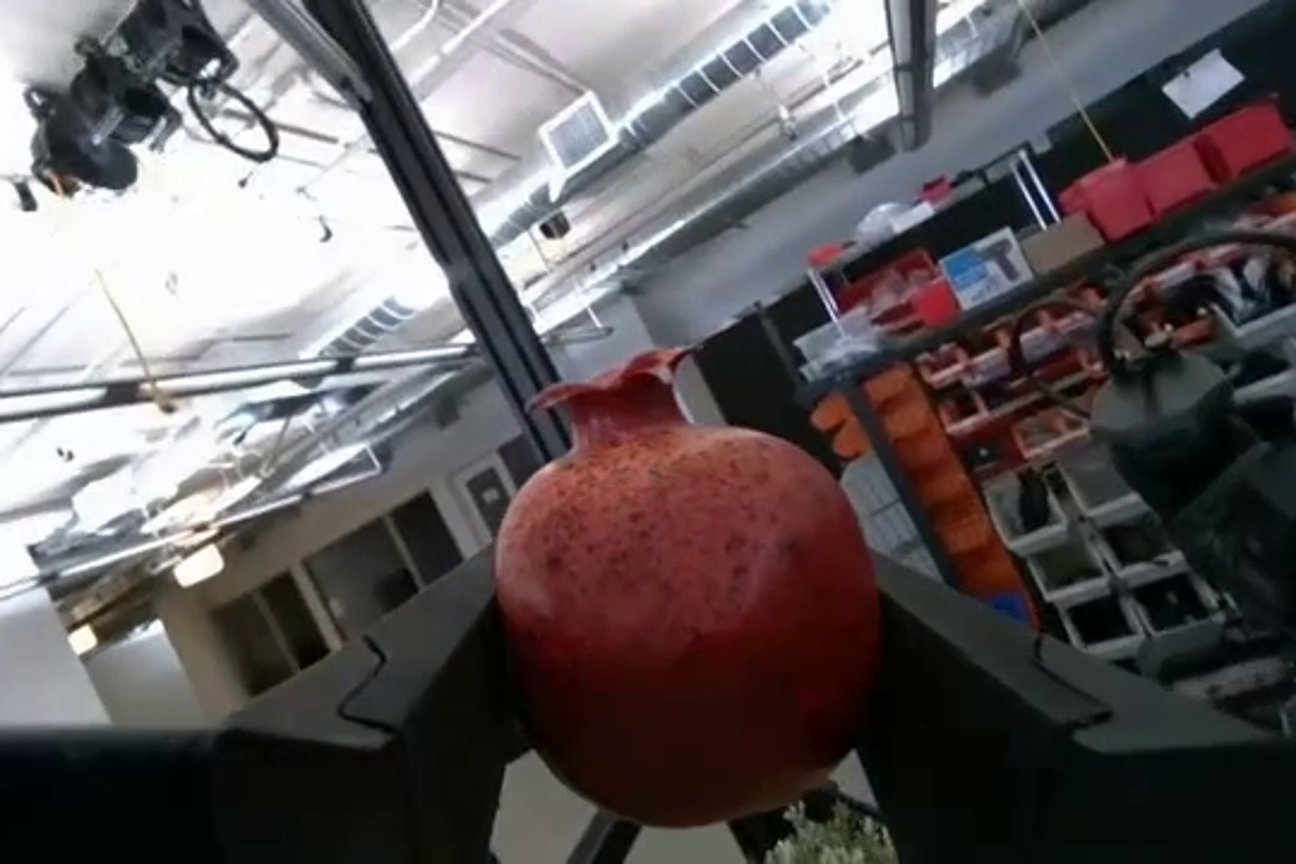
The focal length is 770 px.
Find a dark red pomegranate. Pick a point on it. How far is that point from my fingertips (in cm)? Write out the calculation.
Where the fingertips would meet: at (666, 565), depth ≈ 10.9 cm
Dark red pomegranate: at (687, 584), depth ≈ 8.0 cm
Ahead = object depth - fingertip depth = 8.0 - 10.9 = -2.9 cm
Right of the fingertips ≈ -0.1 cm
Down from the fingertips ≈ -0.3 cm
Total distance = √(ahead² + right² + down²) = √((-2.9)² + (-0.1)² + (-0.3)²) = 2.9 cm
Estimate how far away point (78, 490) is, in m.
4.318
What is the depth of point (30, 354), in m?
3.205
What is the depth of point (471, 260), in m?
0.545
